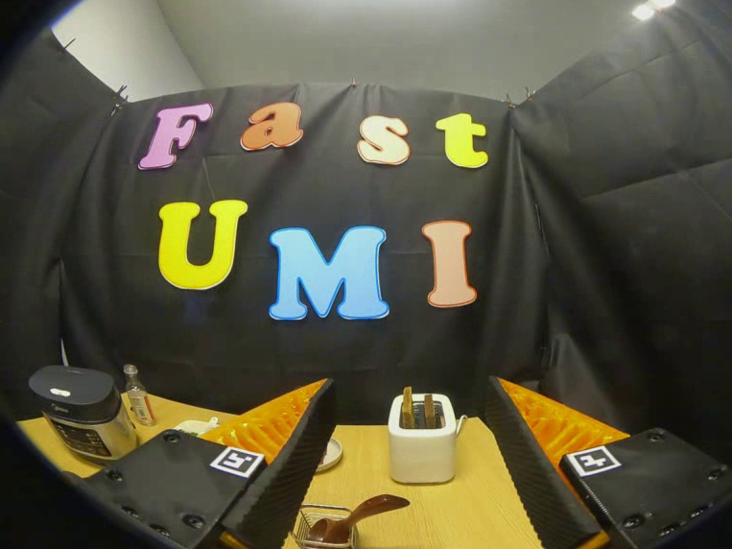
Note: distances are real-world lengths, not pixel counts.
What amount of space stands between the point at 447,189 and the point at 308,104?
0.70 m

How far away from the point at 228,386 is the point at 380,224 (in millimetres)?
800

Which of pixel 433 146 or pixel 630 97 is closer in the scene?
pixel 630 97

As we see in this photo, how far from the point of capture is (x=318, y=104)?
107.6cm

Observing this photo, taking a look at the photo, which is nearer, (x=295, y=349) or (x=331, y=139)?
(x=295, y=349)

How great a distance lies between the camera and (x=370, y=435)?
28.06 inches

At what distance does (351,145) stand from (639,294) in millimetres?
1078

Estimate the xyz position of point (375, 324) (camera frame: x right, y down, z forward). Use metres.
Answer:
(0.027, 0.180, 0.962)

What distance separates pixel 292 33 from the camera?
1.83m

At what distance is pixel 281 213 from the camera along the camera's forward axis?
981 mm

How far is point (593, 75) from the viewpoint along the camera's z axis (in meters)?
0.60

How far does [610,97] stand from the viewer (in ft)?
1.84

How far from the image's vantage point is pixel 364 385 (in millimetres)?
933

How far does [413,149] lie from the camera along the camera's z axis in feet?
3.55

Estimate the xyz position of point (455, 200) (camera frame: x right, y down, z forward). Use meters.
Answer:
(0.320, -0.305, 1.058)

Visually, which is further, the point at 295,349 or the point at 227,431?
the point at 295,349

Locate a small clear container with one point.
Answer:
(327, 537)

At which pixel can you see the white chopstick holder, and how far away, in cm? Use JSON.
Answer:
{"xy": [196, 427], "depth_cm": 65.2}

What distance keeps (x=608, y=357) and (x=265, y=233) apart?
111.0cm
